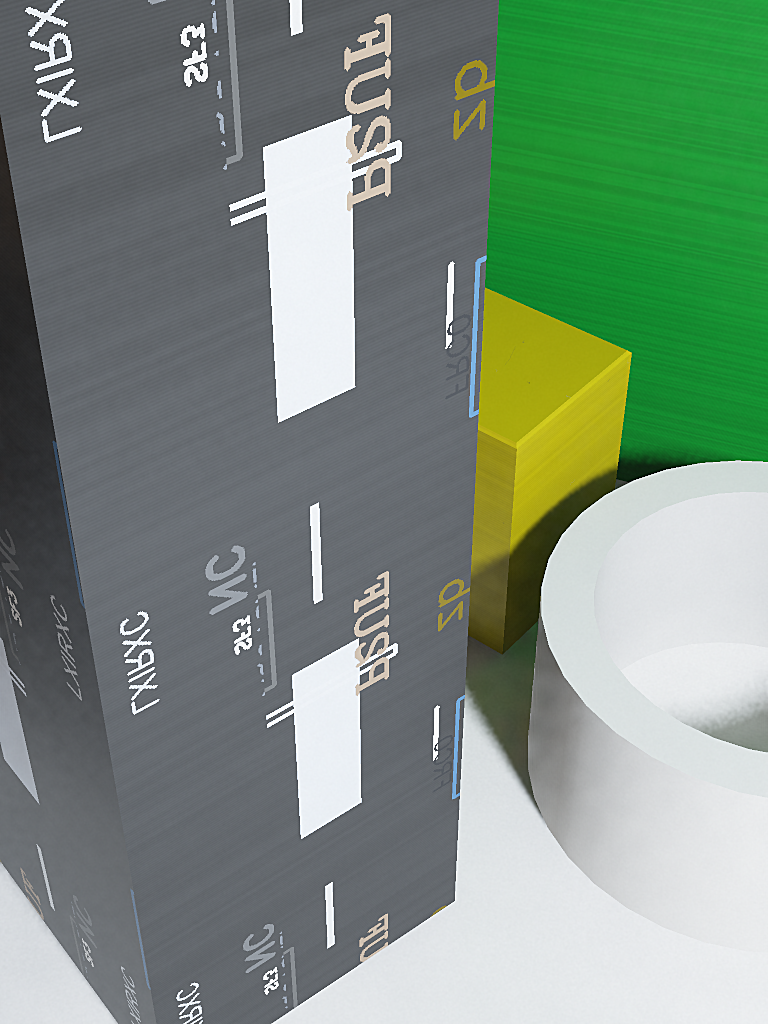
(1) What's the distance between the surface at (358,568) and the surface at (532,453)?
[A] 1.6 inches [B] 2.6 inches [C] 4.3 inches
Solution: C
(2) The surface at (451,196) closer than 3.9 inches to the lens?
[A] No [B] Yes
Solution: A
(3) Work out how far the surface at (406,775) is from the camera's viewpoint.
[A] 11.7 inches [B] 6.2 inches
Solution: A
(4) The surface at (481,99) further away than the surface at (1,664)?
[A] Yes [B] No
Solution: B
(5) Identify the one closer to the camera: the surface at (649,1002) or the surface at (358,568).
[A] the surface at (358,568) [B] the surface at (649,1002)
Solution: A
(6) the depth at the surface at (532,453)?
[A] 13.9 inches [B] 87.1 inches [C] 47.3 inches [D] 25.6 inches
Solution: A
